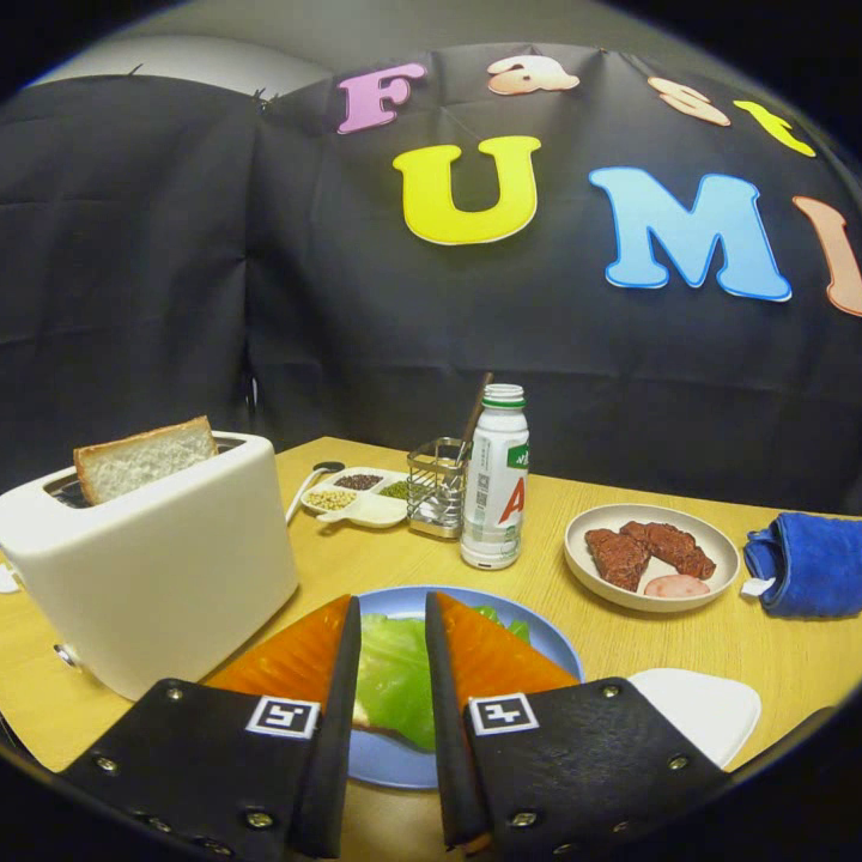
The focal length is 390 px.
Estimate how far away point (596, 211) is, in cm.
49.0
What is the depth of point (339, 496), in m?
0.493
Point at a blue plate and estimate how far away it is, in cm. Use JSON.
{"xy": [553, 644], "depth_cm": 21.6}
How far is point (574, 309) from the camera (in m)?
0.564
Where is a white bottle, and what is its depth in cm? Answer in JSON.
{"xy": [495, 479], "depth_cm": 33.2}
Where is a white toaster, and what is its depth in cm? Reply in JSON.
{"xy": [158, 563], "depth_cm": 17.4}
